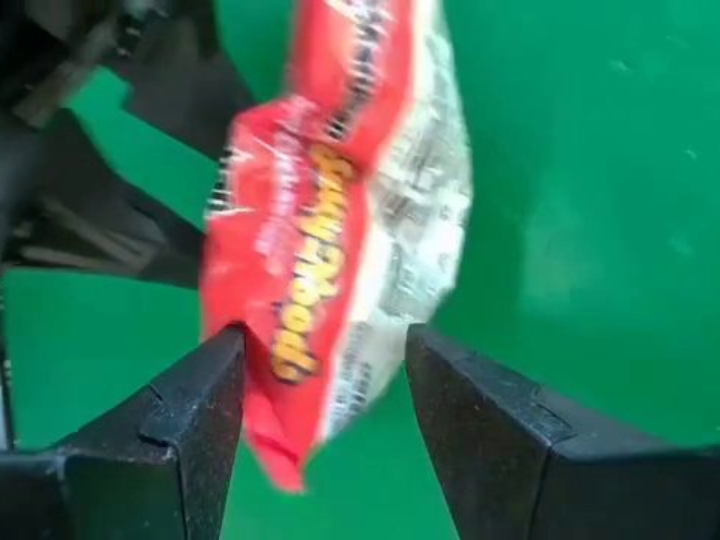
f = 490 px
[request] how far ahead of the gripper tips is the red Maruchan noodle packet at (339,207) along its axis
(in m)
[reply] 0.005
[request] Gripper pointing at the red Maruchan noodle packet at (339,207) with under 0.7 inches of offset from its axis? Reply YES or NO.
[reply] NO
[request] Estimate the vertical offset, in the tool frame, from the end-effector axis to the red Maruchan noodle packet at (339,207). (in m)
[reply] 0.031 up
